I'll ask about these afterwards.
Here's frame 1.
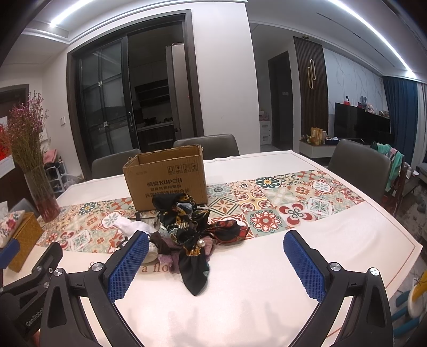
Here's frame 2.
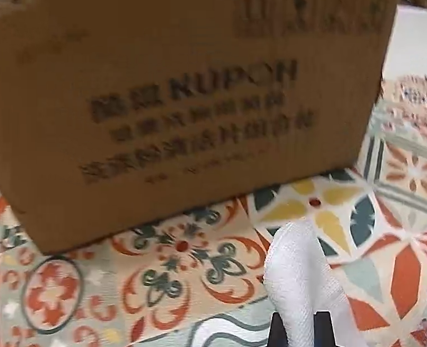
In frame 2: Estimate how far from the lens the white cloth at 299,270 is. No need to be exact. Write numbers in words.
eleven centimetres

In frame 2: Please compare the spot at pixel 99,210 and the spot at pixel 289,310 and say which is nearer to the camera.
the spot at pixel 289,310

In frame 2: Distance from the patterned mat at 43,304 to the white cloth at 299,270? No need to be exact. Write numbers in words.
seventeen centimetres

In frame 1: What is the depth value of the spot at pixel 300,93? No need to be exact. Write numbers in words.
two hundred nineteen centimetres

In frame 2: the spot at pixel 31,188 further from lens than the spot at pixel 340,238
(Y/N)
N

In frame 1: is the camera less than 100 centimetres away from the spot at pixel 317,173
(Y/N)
Y

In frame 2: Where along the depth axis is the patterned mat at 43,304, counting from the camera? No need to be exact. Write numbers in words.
nineteen centimetres

